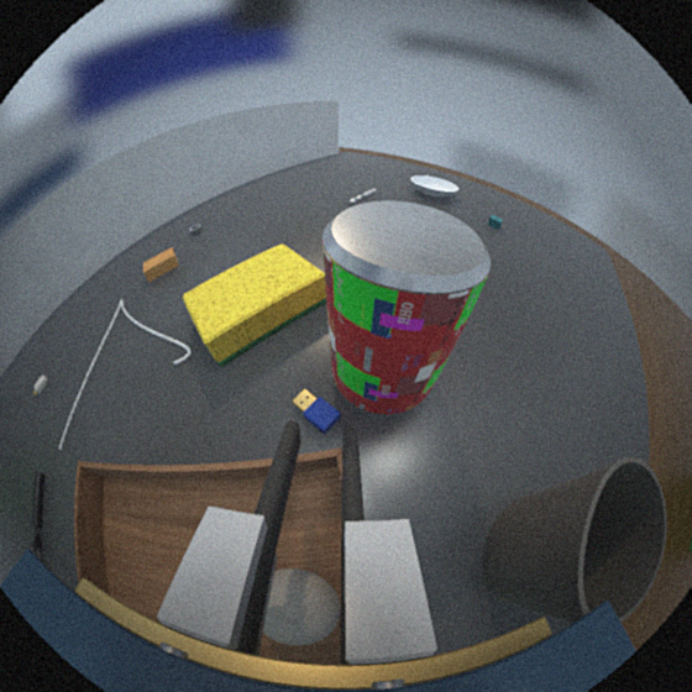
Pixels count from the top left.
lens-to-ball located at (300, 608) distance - 66 millimeters
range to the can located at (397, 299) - 86 millimeters
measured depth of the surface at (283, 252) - 224 millimeters
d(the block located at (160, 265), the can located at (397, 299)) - 316 millimeters
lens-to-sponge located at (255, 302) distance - 184 millimeters
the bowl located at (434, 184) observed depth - 435 millimeters
